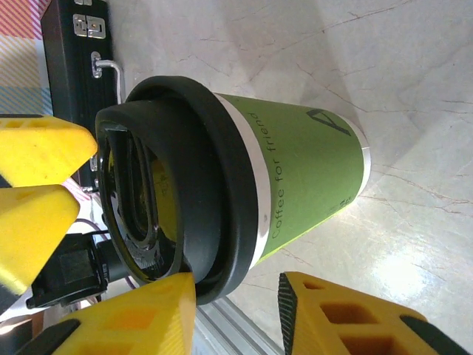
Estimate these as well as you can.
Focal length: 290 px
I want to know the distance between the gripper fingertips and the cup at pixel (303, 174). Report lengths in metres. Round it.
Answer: 0.05
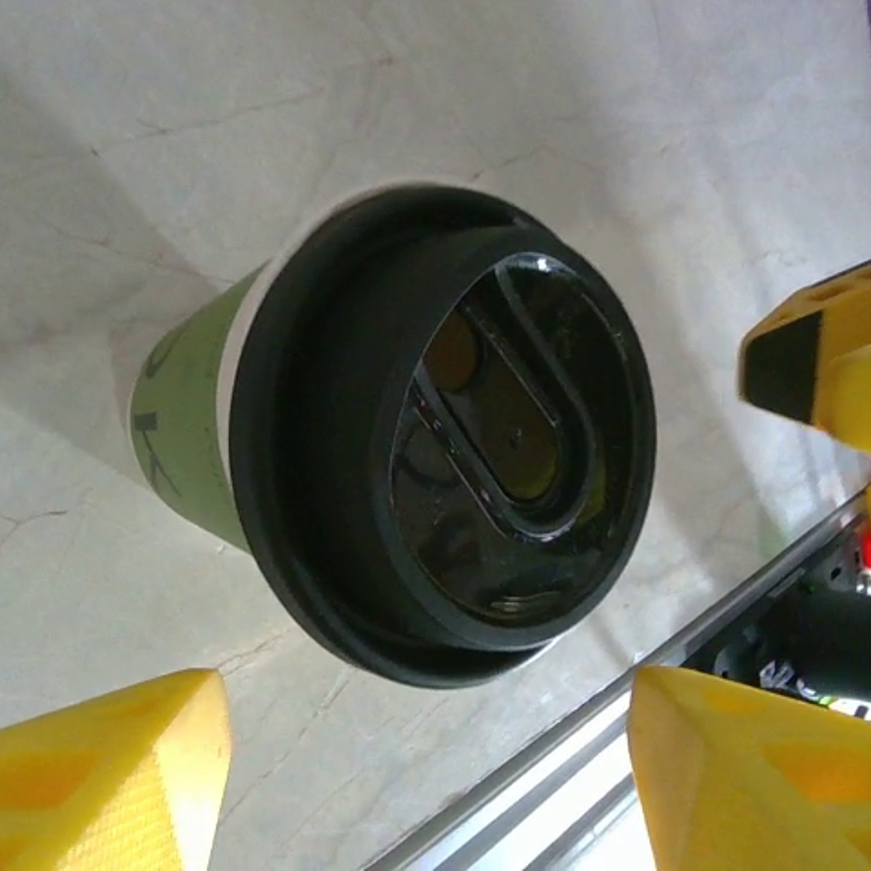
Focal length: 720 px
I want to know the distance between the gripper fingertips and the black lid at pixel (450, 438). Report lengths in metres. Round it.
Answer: 0.04
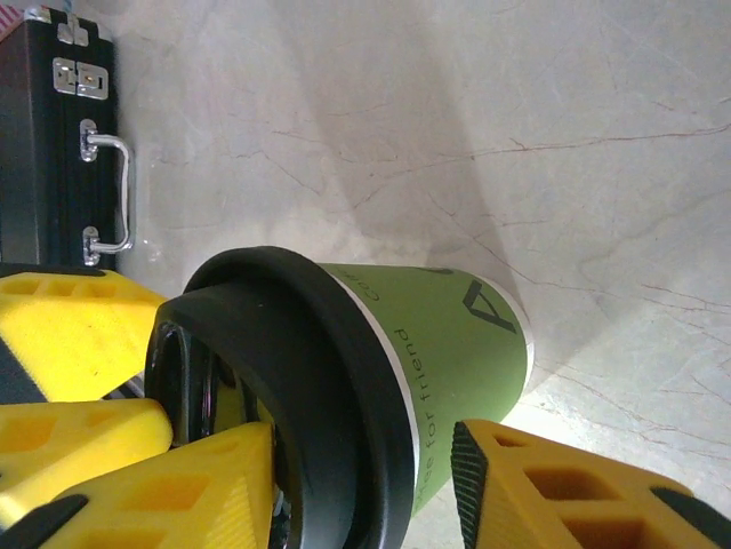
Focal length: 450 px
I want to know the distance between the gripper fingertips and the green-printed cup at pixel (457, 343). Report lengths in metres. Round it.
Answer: 0.04
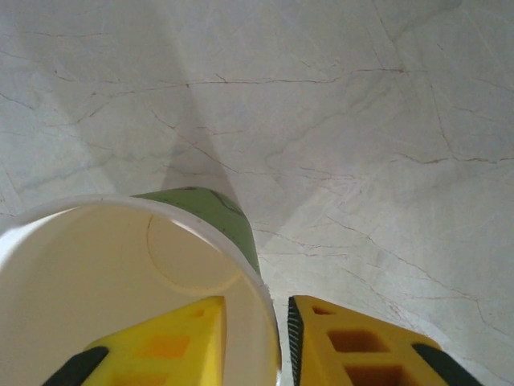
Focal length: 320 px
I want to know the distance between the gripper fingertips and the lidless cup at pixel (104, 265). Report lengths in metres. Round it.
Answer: 0.08
